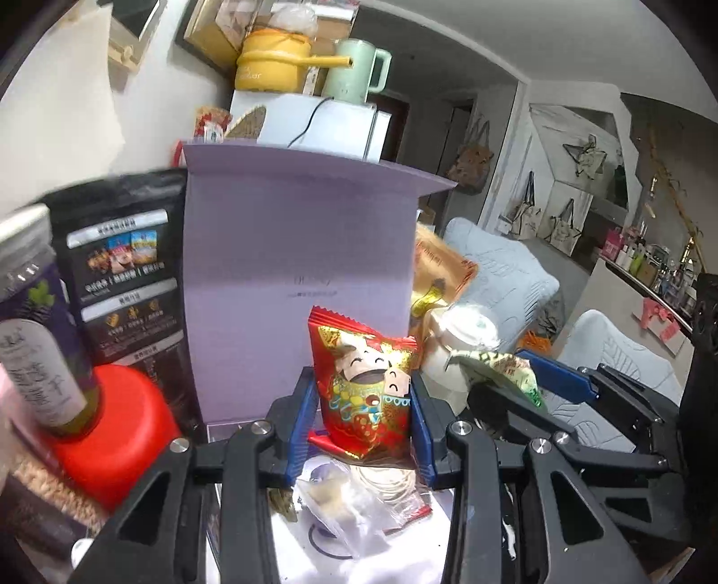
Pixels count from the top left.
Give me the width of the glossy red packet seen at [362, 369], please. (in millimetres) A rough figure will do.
35 mm

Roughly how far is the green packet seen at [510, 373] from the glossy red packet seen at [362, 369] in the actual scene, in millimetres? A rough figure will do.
74 mm

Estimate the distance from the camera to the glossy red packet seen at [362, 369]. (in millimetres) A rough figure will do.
96 mm

